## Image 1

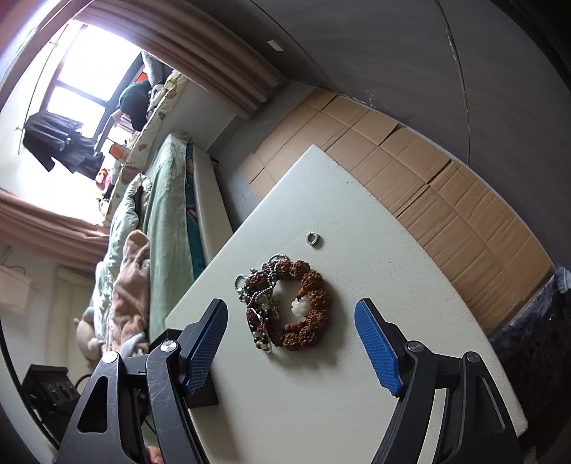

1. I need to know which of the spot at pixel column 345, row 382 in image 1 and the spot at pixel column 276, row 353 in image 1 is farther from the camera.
The spot at pixel column 276, row 353 in image 1
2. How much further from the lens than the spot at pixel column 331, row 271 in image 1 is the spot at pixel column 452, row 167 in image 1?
About 30.4 cm
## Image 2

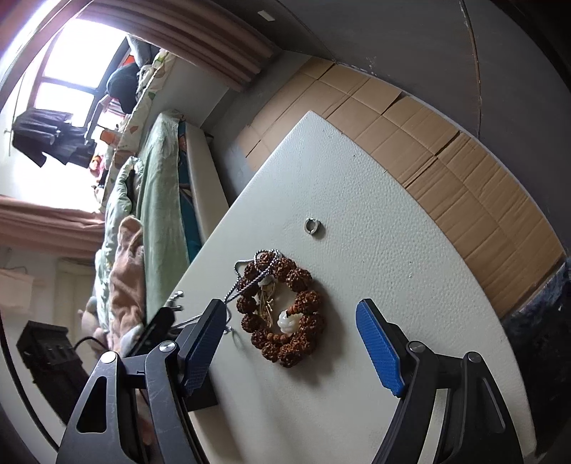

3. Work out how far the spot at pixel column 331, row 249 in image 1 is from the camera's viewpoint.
About 19.6 cm
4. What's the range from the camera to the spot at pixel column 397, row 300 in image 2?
About 11.9 cm
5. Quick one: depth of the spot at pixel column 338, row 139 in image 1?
About 82.2 cm
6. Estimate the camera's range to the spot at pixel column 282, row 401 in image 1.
About 18.0 cm
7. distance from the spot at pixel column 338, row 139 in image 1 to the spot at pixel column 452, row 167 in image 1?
About 48.2 cm
